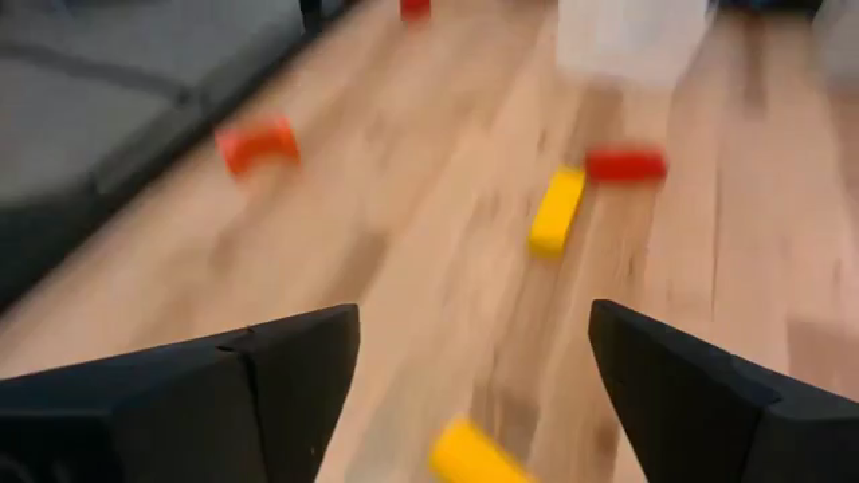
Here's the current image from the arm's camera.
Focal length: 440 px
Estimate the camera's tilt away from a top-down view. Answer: About 38 degrees.
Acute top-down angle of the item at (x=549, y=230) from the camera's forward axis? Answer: About 28 degrees.
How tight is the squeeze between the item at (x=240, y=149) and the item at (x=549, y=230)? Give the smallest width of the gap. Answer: About 0.22 m.
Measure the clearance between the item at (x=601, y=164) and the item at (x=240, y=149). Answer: About 0.26 m.
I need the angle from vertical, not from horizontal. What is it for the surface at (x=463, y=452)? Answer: About 88 degrees.
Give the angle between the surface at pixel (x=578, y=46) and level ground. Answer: About 88 degrees.
